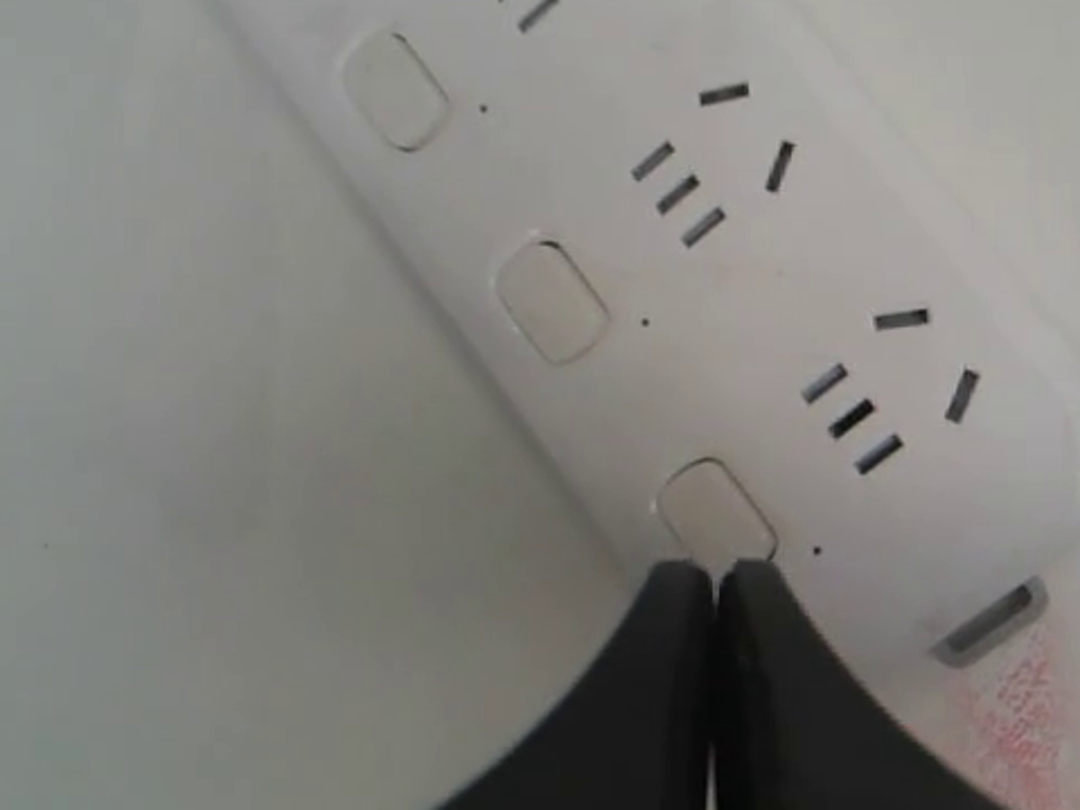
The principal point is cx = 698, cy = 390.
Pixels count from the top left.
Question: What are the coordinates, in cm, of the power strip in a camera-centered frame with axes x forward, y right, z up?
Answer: (16.0, 0.8, 0.7)

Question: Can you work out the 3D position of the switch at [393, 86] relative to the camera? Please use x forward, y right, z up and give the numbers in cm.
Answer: (17.3, -4.7, 4.7)

